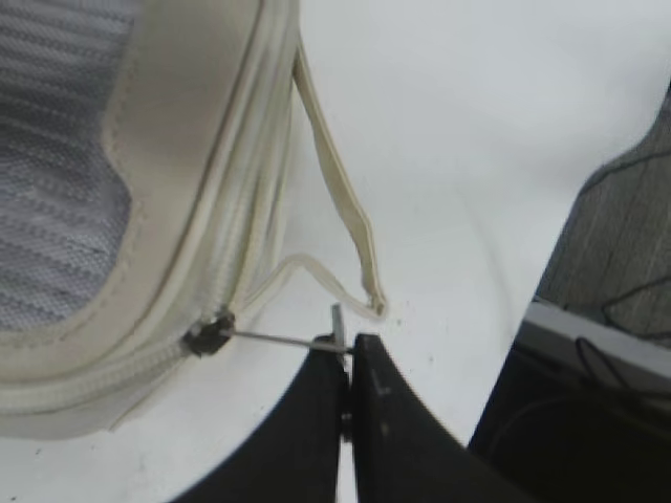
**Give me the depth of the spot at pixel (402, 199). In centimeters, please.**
29.7 centimeters

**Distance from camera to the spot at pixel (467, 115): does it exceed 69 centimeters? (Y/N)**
N

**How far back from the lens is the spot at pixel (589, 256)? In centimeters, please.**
127.2 centimeters

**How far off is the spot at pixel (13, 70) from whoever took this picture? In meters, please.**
0.267 meters

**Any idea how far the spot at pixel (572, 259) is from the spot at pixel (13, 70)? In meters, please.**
1.253 meters

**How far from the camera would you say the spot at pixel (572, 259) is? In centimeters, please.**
126.5 centimeters

